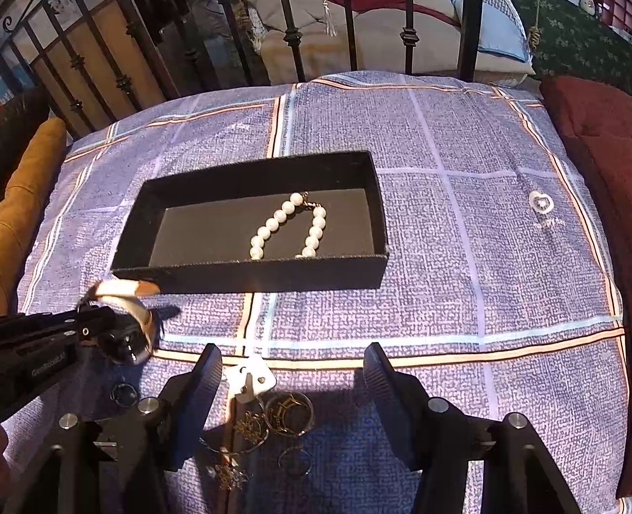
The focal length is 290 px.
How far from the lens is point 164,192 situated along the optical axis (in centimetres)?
24.1

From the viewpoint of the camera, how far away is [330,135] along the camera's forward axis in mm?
287

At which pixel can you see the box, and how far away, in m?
(244, 278), 0.187 m

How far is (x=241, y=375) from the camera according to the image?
0.17 metres

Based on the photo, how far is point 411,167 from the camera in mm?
250

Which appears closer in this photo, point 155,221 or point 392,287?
point 392,287

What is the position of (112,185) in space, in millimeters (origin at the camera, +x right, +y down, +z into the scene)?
(-255, -95, 295)

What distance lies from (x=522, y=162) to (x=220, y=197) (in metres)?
0.30

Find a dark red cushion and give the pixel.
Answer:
(613, 202)

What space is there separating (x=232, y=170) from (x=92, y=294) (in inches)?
5.68

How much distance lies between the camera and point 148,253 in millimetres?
229

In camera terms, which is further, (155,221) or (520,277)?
(155,221)

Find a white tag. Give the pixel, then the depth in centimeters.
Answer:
[252,375], 17.2 centimeters

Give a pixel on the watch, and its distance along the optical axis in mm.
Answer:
(135, 311), 163 mm

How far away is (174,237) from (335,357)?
6.88 inches

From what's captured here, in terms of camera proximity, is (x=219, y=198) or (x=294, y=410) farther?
(x=219, y=198)

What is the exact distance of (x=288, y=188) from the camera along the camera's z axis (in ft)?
0.80

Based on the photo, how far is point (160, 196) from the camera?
0.24 metres

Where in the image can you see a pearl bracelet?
(280,215)

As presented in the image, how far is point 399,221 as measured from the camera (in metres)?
0.22

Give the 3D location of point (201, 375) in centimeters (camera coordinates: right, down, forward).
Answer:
(-4.1, 4.3, 9.3)

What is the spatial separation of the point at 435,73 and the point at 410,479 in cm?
112.9
